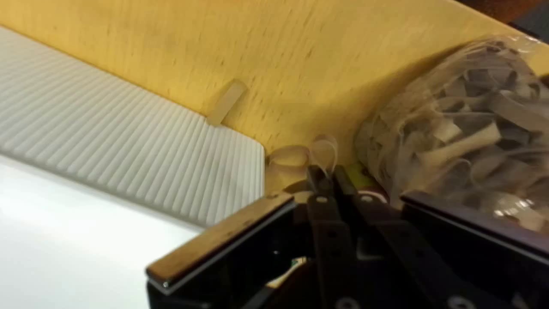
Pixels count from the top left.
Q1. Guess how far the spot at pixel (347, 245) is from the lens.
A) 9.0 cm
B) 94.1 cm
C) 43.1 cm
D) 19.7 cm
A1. A

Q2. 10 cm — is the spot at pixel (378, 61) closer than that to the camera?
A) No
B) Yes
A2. A

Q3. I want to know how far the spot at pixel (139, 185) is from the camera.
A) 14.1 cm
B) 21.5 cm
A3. B

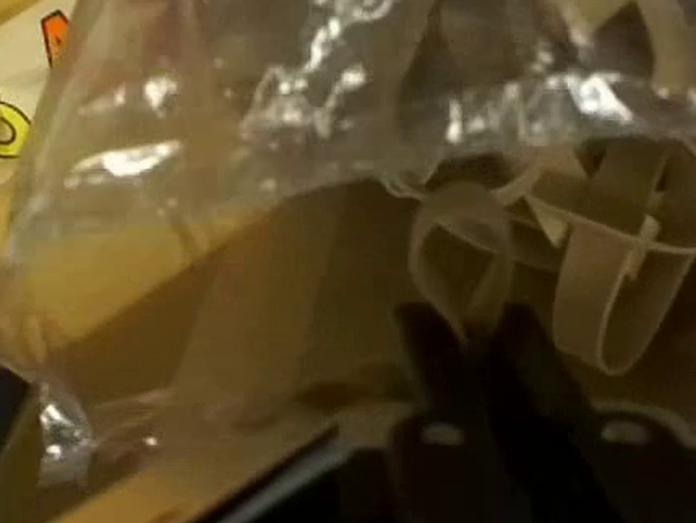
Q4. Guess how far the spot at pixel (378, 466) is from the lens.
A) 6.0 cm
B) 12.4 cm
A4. B

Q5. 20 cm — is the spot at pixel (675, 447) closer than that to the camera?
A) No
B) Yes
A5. B

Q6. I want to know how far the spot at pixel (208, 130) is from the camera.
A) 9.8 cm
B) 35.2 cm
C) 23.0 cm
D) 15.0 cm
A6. D

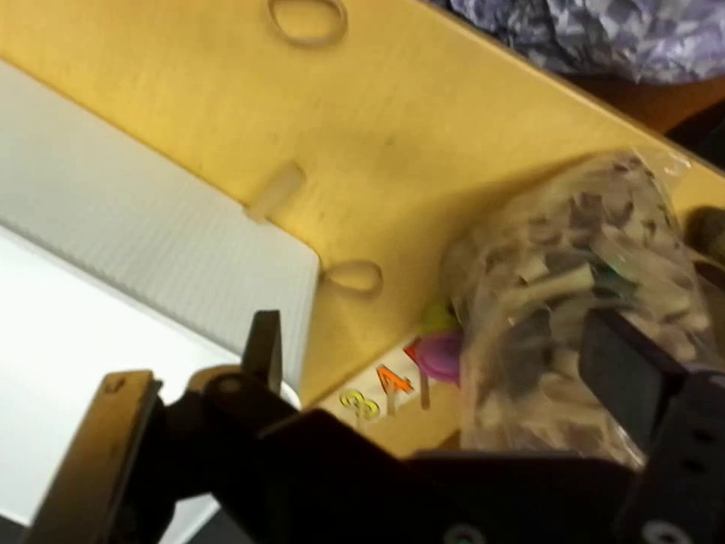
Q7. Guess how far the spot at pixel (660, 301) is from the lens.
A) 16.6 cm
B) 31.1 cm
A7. B

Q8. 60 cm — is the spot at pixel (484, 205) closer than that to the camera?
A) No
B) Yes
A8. B

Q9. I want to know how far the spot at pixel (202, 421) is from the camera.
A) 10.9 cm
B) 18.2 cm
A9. A

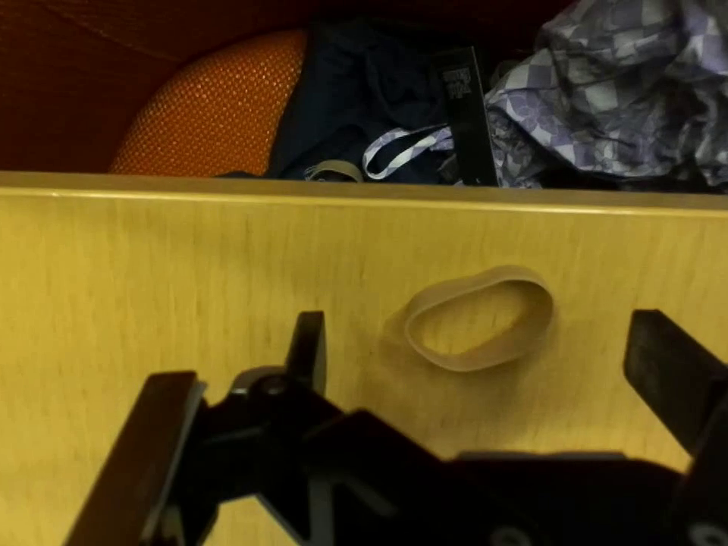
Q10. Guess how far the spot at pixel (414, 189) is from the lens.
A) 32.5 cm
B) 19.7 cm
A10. B

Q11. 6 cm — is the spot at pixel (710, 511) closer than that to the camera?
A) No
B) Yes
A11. A

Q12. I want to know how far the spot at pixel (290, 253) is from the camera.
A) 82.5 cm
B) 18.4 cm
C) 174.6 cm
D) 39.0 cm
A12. B

